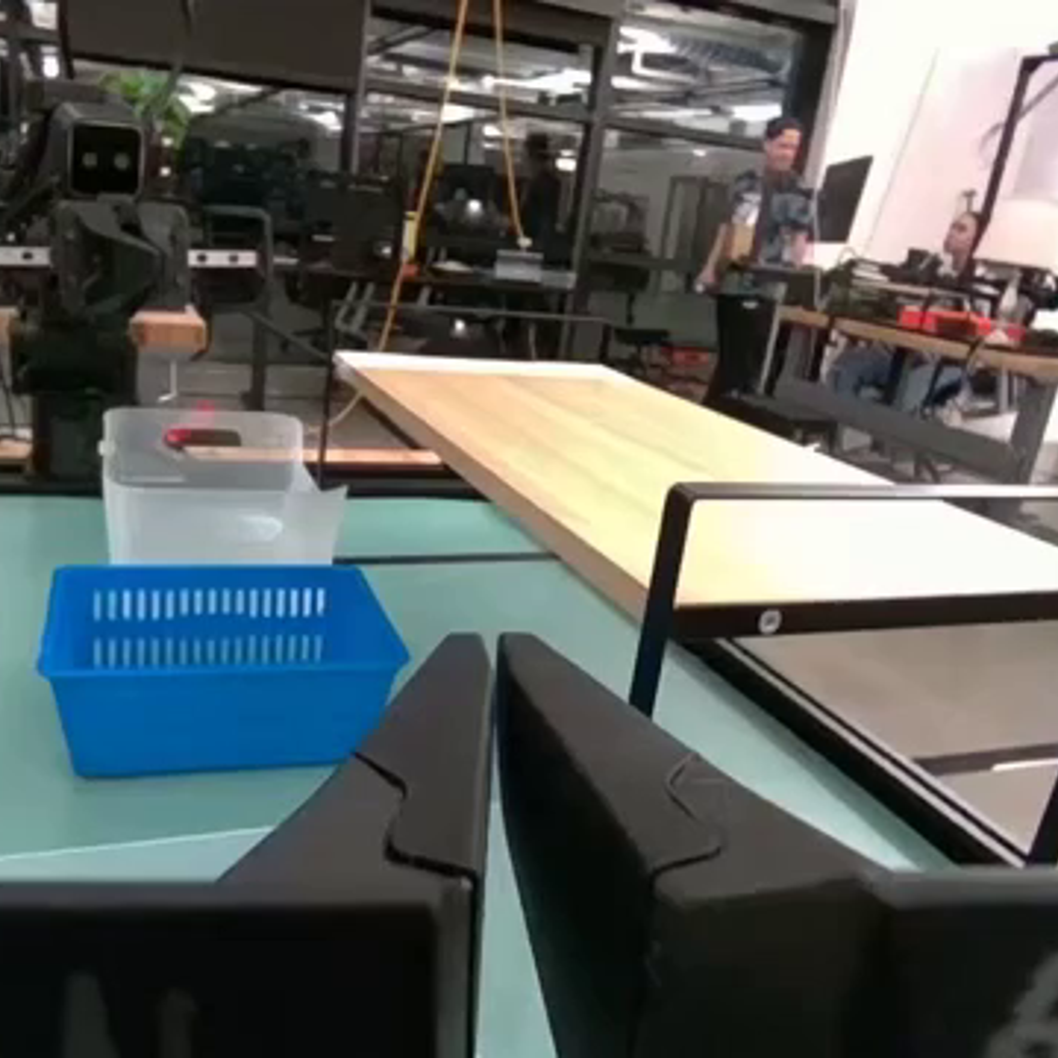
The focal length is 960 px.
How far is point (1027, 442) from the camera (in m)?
2.910
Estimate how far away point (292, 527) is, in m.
0.575
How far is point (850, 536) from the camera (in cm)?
31.0
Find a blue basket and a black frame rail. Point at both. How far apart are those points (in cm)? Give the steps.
Blue basket: at (233, 695), depth: about 40.1 cm
Black frame rail: at (841, 739), depth: about 47.8 cm
Difference across the image: about 29.2 cm
Depth difference = 47.8 - 40.1 = 7.7 cm
Distance = sqrt(difference across the image^2 + depth difference^2) = sqrt(29.2^2 + 7.7^2) = 30.2 cm
